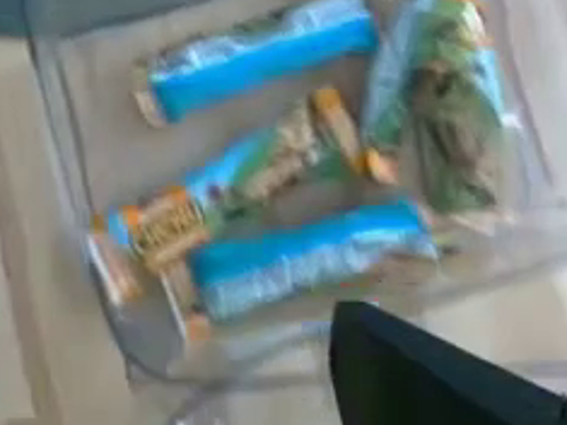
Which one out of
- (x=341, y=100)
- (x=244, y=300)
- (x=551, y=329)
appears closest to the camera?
(x=244, y=300)

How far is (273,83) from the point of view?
0.391 m

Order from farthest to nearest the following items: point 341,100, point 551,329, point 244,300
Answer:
1. point 551,329
2. point 341,100
3. point 244,300

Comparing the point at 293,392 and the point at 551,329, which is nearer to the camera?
the point at 293,392

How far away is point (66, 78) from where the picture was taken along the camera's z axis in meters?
0.358

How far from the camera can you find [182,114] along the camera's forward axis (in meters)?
0.361

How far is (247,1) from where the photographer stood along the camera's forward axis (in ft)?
1.292

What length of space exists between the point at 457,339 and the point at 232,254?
0.125m

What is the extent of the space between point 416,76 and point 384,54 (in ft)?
0.057

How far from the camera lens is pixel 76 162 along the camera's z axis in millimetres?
355

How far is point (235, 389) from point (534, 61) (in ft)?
0.755

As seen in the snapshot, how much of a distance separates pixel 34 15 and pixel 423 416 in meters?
0.320

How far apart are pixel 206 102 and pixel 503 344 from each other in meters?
0.186

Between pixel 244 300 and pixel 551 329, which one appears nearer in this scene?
pixel 244 300

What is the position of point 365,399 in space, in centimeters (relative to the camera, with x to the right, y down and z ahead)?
(0.9, 2.3, 10.0)

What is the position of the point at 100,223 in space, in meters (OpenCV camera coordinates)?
(-0.085, 0.005, 0.355)

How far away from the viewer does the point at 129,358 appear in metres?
0.351

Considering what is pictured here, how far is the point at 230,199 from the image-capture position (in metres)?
0.351

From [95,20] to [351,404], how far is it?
30.2 cm

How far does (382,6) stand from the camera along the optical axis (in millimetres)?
390

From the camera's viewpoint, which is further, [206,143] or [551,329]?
[551,329]

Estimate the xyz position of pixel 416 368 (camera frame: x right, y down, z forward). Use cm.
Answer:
(1.3, 1.6, 8.8)

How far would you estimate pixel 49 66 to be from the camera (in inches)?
14.03
